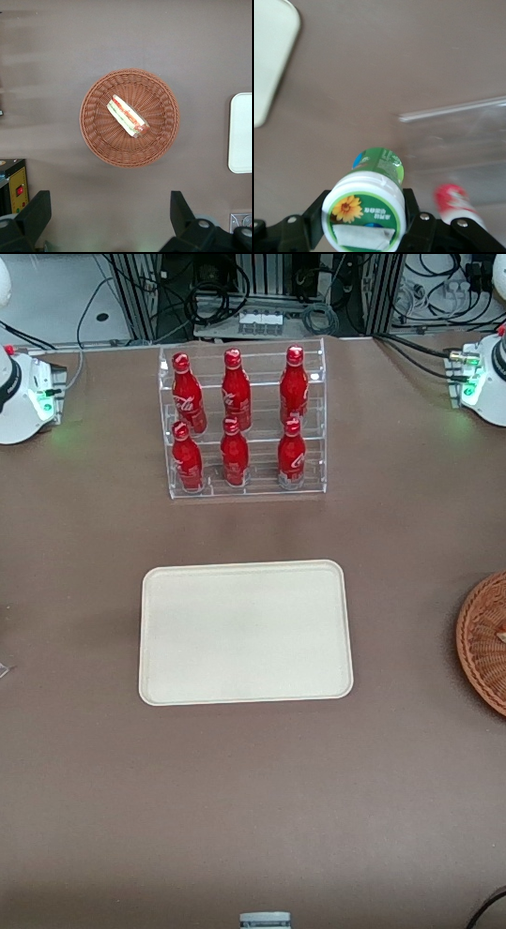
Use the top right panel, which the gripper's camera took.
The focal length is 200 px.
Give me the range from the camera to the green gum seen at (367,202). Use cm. Roughly 11.7 centimeters from the viewpoint.
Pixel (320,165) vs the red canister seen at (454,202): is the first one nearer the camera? no
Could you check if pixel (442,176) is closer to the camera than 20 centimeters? no
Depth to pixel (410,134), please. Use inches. 16.2 inches or so.
